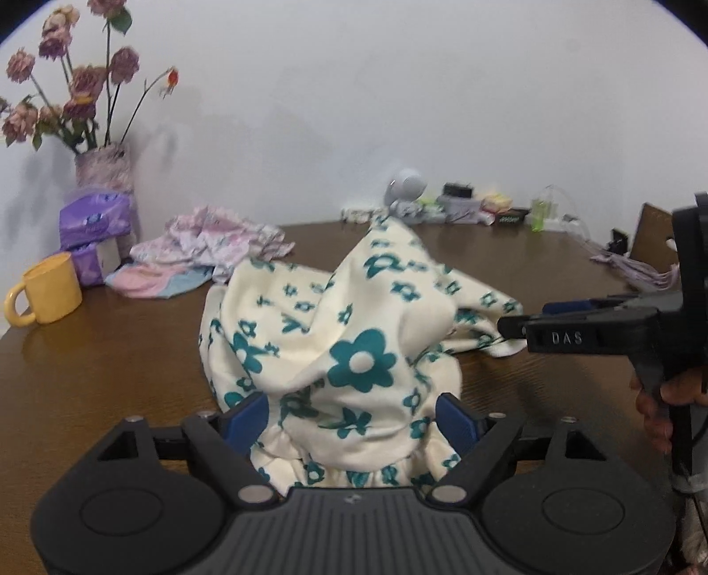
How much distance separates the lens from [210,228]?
434 millimetres

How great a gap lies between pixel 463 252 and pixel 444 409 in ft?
1.638

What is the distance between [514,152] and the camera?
0.828m

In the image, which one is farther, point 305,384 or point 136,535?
point 305,384

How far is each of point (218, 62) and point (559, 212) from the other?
102.6 centimetres

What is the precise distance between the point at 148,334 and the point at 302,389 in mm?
254

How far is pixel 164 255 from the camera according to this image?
16.86 inches

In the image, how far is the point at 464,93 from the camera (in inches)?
27.58

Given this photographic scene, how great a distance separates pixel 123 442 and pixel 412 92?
0.877 m

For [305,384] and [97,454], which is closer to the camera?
[97,454]

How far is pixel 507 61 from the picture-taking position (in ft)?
2.196

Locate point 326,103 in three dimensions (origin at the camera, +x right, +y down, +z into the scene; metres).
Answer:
(-0.060, -0.497, 0.632)

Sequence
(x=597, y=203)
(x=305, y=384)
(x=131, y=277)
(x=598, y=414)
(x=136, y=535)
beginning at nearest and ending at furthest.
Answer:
1. (x=136, y=535)
2. (x=305, y=384)
3. (x=598, y=414)
4. (x=131, y=277)
5. (x=597, y=203)

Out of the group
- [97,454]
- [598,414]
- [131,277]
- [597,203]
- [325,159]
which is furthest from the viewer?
[597,203]

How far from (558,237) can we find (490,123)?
38.1 cm

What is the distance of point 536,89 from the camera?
2.407 ft

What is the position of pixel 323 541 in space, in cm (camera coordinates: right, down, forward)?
(-0.5, 3.8, 4.7)

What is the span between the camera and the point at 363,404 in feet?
0.520

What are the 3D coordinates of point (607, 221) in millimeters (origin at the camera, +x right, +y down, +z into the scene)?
(1131, -445, 1094)

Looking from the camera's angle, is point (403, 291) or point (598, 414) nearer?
point (403, 291)

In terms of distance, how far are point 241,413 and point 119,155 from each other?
0.641 m

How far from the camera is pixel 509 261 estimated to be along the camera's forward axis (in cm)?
54.4

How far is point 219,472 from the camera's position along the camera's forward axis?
0.220 feet
